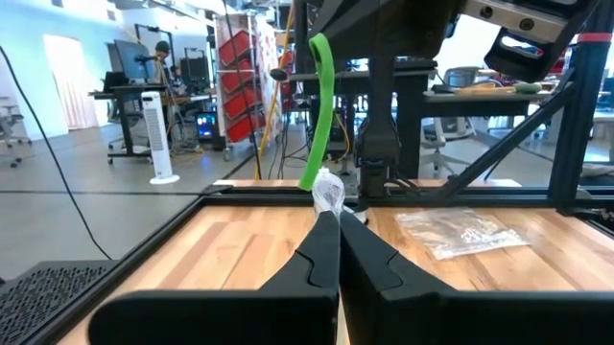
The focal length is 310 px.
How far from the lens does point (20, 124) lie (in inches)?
176.26

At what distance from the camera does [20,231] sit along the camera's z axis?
2.202m

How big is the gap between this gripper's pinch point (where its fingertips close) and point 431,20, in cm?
13.0

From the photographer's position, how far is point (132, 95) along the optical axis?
350.2cm

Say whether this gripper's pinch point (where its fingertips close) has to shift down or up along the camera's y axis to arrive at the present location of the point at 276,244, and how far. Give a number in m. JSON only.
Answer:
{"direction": "down", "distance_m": 0.094}

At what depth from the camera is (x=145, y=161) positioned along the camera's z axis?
4.042 meters

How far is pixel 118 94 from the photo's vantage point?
3450 millimetres

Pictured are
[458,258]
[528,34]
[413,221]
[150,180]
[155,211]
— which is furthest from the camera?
[150,180]

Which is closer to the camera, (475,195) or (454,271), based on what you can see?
(454,271)

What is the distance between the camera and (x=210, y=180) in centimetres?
321.8

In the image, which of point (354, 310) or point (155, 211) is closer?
point (354, 310)

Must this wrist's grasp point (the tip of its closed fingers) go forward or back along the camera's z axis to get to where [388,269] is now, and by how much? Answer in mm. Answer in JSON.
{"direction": "back", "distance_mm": 45}

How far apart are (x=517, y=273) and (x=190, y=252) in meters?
0.470

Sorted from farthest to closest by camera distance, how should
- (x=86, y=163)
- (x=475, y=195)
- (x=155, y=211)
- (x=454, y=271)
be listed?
(x=86, y=163) → (x=155, y=211) → (x=475, y=195) → (x=454, y=271)

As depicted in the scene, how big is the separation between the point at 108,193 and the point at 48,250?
105.7cm

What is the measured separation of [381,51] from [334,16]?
3.5 centimetres

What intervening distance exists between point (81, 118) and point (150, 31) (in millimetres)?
1856

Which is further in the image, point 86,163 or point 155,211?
point 86,163

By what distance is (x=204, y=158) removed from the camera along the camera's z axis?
13.632 ft

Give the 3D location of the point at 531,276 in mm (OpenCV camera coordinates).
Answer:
(290, 132, 402)

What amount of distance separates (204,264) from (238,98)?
3.580 metres

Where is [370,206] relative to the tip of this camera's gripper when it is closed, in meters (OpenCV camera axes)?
(0.115, 0.044, 0.523)

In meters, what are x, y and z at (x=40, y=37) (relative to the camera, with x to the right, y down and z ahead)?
(-3.930, -2.014, 4.503)

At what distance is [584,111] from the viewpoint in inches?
21.40

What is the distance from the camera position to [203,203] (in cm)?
66.8

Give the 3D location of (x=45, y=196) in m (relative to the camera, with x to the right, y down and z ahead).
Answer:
(-2.466, 0.202, 2.873)

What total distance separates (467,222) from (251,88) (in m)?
3.541
